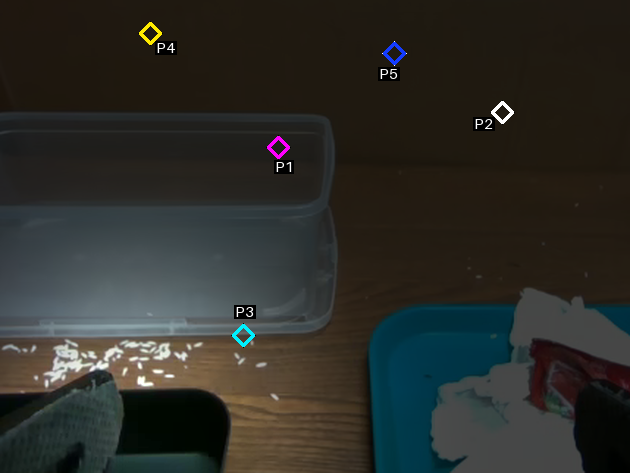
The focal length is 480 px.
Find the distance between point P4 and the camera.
Maybe 55.4 centimeters.

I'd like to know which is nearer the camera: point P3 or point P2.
That would be point P3.

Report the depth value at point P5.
About 53.7 centimeters.

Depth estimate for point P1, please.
Somewhere near 45.4 centimeters.

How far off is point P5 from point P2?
It comes to 15.2 centimeters.

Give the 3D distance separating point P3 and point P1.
About 18.5 centimeters apart.

